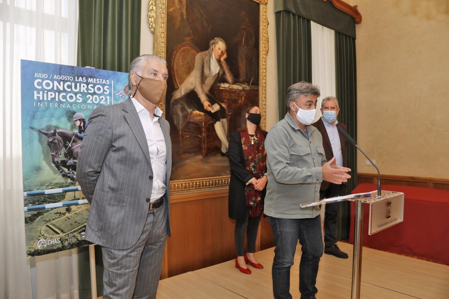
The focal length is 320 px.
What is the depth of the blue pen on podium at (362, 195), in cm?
154.2
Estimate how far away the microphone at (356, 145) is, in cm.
164.7
